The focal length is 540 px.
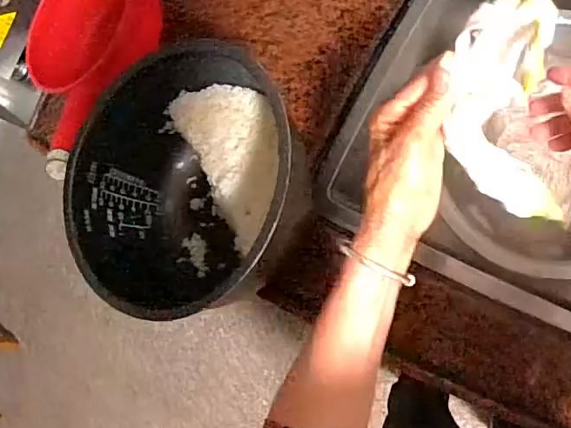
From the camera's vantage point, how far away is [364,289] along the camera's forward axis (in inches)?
13.81

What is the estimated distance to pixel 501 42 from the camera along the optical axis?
0.34 meters

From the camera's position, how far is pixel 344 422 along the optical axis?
1.159ft

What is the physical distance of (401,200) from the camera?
0.34 meters

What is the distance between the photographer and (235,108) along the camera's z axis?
1.711ft

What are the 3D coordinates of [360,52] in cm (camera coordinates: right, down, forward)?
(7.4, -17.6, 56.9)

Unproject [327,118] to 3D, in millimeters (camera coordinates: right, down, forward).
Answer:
(43, -101, 574)

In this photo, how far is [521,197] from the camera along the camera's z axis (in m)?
0.45

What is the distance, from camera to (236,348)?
4.804 feet

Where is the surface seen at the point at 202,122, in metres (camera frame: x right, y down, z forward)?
(-0.087, -0.089, 0.537)

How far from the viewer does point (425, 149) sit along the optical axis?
0.34 meters

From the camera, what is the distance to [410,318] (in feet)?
1.69
